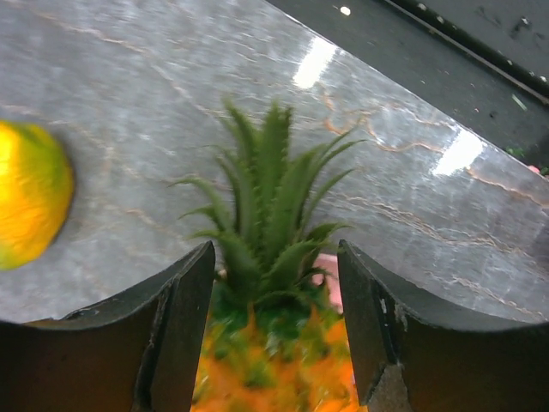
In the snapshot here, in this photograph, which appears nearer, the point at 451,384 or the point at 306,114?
the point at 451,384

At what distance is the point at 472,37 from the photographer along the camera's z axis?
174 mm

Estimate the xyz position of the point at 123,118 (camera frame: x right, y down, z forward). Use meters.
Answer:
(-0.108, -0.062, 0.231)

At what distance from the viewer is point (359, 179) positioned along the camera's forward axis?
0.205 m

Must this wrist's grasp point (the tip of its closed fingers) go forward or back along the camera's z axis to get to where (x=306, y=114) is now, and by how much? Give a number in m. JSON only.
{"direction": "forward", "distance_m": 0.054}

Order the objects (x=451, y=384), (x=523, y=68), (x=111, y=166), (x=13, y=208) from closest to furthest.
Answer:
(x=451, y=384) → (x=523, y=68) → (x=13, y=208) → (x=111, y=166)

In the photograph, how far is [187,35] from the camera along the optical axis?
0.208 m

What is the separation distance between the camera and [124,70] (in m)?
0.222

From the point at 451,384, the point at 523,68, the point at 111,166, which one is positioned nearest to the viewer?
the point at 451,384

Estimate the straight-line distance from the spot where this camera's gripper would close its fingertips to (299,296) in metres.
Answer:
0.030

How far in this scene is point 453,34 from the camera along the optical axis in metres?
0.179

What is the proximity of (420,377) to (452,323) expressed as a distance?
1.3cm

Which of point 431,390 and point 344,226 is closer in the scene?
point 431,390

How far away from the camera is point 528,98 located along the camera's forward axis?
18.9cm

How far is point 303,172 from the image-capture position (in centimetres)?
17.8

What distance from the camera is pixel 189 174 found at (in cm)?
23.0

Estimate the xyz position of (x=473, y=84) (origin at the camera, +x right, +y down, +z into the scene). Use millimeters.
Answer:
(111, -70, 190)

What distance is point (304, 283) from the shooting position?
16.9 centimetres

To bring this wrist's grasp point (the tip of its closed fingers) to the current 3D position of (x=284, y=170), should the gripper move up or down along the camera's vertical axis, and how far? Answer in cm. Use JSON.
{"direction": "up", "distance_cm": 3.8}

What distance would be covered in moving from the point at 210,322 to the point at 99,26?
0.203m

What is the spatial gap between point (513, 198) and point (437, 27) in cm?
10.4

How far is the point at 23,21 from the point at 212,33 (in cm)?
14.0

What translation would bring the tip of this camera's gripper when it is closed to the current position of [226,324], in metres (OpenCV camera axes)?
(-0.022, 0.034, 0.001)

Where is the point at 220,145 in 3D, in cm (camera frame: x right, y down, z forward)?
(-3.9, -4.0, 22.0)

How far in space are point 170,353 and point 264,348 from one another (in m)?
0.067

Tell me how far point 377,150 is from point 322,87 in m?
0.049

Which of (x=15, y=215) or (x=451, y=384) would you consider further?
(x=15, y=215)
